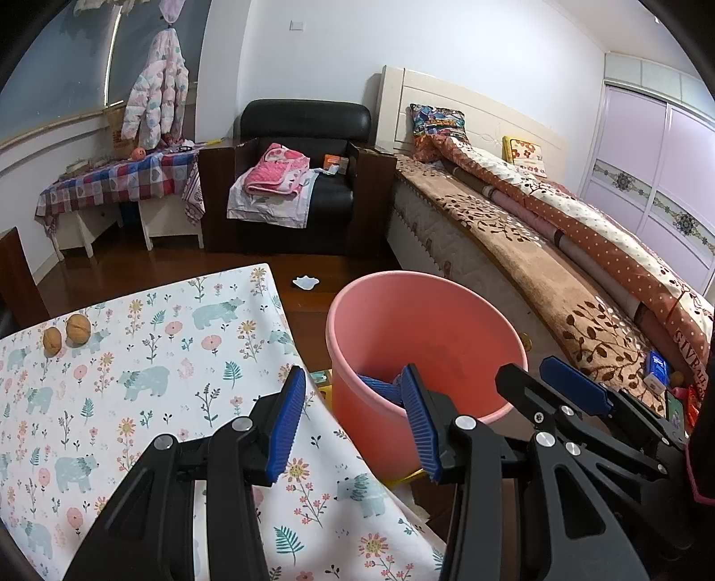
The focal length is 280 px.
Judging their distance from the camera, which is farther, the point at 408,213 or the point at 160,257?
the point at 160,257

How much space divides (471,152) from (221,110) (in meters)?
1.52

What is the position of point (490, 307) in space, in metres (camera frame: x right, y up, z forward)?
(0.176, -0.006, 0.328)

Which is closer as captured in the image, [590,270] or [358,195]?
[590,270]

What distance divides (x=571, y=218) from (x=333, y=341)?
2.443ft

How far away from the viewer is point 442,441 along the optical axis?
72 millimetres

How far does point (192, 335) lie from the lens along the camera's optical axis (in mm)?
270

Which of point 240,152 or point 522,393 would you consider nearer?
point 522,393

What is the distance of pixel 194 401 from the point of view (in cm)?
21.2

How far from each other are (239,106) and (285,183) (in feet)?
3.21

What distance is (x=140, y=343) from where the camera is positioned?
0.24 metres

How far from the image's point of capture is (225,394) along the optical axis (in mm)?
226

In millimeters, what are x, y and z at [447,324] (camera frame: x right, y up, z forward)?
(134, -30, 383)

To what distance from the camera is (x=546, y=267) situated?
1.708 ft

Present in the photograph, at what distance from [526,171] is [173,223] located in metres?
2.35

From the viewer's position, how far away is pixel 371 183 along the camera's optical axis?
1173 millimetres

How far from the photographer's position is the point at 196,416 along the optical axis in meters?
0.20
